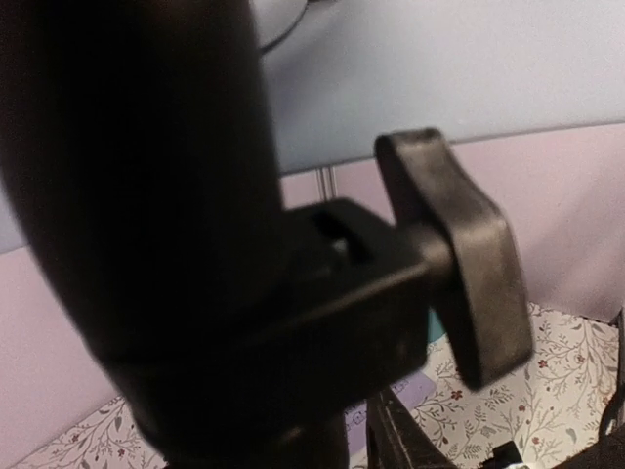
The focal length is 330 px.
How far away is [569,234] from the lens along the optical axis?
1.609ft

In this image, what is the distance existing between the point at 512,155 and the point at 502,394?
40.2 centimetres

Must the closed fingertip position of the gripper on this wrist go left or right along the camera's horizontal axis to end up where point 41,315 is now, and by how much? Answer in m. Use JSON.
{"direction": "left", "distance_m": 0.411}

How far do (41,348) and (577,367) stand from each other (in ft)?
2.823

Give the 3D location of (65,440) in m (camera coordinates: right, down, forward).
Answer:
(-0.426, 0.366, 0.393)

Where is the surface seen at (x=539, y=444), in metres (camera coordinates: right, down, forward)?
(0.309, 0.287, 0.310)

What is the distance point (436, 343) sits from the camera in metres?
0.517

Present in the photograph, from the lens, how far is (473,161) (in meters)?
0.570

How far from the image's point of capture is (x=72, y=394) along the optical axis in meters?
0.429

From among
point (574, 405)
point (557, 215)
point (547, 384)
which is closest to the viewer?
point (574, 405)

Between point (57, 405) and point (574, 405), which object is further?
point (57, 405)

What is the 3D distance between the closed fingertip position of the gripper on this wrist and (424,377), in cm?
44.6

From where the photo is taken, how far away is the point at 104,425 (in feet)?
1.408

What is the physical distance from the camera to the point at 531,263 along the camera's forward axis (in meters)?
0.564

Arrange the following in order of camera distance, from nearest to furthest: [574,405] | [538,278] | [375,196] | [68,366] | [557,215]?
1. [574,405]
2. [68,366]
3. [557,215]
4. [538,278]
5. [375,196]

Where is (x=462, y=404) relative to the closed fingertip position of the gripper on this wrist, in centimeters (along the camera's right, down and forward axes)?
(22.1, 20.0, 31.0)

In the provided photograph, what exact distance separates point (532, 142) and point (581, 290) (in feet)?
1.036

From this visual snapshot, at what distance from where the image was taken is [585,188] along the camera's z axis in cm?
43.9

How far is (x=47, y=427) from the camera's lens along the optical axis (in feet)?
1.269

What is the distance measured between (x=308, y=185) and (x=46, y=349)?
2.129 ft

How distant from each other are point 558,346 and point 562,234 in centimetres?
20.5

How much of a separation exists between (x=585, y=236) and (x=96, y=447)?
928 mm

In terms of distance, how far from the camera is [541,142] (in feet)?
1.527

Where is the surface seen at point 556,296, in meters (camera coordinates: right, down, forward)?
(0.507, 0.136, 0.548)

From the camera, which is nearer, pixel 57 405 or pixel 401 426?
pixel 401 426

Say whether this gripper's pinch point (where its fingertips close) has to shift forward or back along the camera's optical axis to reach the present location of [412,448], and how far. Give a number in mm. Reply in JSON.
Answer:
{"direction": "back", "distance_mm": 35}
